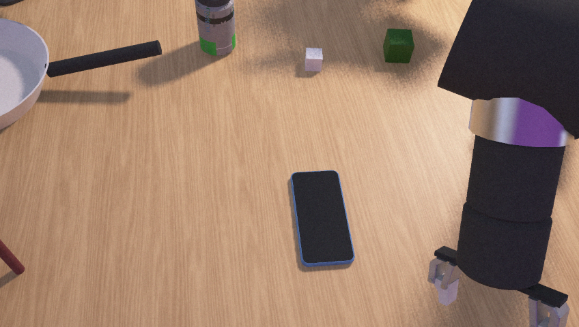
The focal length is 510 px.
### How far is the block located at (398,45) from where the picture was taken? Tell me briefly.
The camera is 32.9 in from the block located at (398,45).

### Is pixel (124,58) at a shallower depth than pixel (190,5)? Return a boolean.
true

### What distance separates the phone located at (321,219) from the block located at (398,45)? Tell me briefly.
About 13.5 in, straight-line.

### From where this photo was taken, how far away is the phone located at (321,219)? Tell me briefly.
26.3 in.

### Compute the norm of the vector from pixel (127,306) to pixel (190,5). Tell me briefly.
Roughly 22.3 in.

